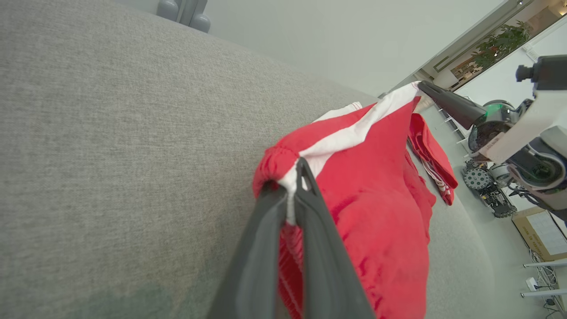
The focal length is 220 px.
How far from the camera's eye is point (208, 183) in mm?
140

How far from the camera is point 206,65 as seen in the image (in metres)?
0.205

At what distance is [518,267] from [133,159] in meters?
2.950

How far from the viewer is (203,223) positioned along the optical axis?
0.413 ft

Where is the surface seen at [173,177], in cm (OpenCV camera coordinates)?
(-6.6, 1.5, 13.0)

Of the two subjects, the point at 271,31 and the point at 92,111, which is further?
the point at 271,31

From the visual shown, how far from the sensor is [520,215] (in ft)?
8.158

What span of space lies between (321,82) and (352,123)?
164 mm

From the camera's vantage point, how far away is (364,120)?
23.5 cm

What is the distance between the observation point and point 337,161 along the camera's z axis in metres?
0.204

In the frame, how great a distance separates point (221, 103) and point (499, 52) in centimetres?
473.2

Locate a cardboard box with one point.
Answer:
(543, 232)

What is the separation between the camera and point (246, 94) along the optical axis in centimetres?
21.3

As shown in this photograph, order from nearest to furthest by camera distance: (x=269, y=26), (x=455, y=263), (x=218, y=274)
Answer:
1. (x=218, y=274)
2. (x=455, y=263)
3. (x=269, y=26)

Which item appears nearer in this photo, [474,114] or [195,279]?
[195,279]

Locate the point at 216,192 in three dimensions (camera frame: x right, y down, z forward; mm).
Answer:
(-44, 26, 140)

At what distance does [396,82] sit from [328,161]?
104.6 centimetres

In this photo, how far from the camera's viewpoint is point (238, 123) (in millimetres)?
185
